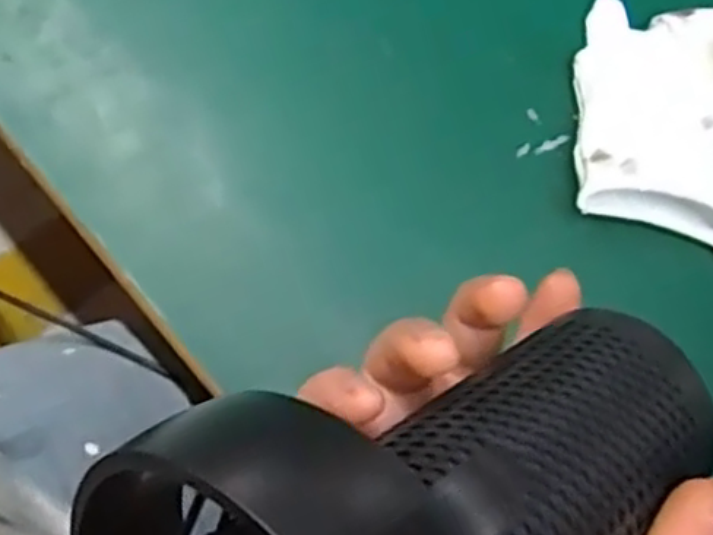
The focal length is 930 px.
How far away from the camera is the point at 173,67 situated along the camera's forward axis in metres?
0.391

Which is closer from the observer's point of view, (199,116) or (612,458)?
(612,458)

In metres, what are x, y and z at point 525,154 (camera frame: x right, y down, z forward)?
(0.069, -0.047, 0.381)

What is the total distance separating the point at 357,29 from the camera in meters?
0.400

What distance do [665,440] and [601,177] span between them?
16.4cm

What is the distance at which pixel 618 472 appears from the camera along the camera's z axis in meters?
0.195

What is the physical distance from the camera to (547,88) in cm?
38.4

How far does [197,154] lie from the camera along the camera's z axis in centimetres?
38.4

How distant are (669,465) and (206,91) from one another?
0.254 meters

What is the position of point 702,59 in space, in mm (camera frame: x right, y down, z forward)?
(136, -82, 362)

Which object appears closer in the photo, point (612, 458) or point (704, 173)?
point (612, 458)

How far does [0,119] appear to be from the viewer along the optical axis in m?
0.380

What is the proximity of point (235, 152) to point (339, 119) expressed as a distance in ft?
0.150

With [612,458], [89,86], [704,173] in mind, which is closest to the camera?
[612,458]

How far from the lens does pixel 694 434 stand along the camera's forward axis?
21.4cm

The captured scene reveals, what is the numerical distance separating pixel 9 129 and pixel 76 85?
0.106 ft

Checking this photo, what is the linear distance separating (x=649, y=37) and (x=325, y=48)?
0.134 metres

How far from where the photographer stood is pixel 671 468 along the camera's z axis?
20.5 cm

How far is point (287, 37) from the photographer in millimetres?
397

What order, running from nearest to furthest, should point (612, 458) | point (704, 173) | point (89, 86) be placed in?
point (612, 458) < point (704, 173) < point (89, 86)

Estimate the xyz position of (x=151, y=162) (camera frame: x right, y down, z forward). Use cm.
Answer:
(-8.4, -4.3, 38.0)

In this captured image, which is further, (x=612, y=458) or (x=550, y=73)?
(x=550, y=73)

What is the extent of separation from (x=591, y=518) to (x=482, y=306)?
2.24 inches
